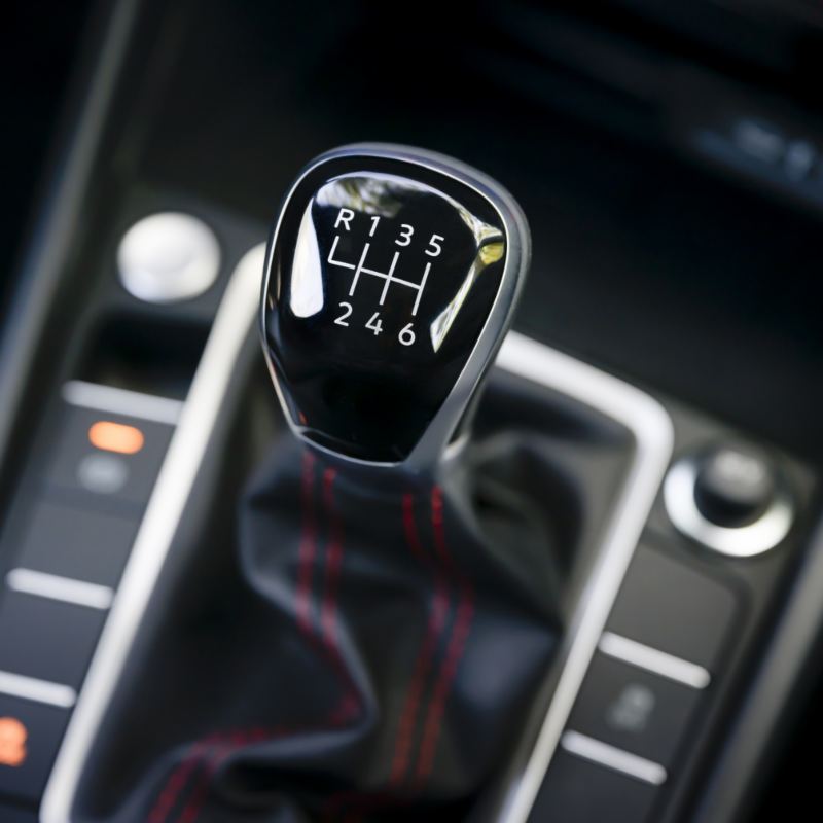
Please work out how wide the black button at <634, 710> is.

3.1 centimeters

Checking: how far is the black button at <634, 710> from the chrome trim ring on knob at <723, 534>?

5.4 centimeters

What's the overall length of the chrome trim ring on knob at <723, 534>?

3.5 centimeters

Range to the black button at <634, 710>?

47.1 centimeters

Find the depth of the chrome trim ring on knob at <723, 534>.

47.8 centimeters

